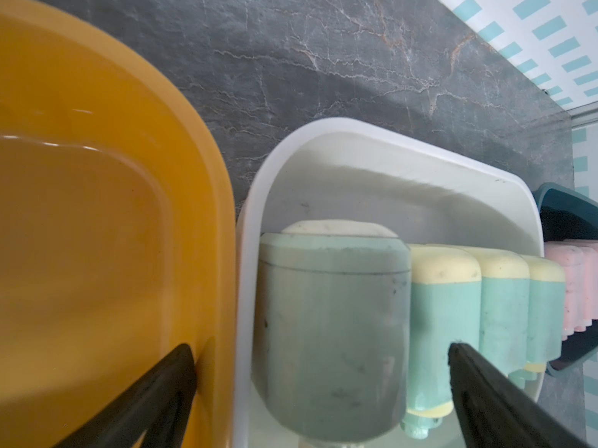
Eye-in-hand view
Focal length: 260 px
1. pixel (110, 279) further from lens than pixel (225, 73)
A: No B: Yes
A: No
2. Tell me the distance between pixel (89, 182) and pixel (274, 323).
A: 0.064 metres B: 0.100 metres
B: 0.100 metres
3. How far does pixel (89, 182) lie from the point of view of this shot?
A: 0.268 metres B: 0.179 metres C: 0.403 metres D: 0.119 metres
D: 0.119 metres
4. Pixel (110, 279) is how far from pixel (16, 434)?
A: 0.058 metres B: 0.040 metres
A: 0.058 metres
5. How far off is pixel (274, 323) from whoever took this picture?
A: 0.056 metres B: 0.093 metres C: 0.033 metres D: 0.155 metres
B: 0.093 metres
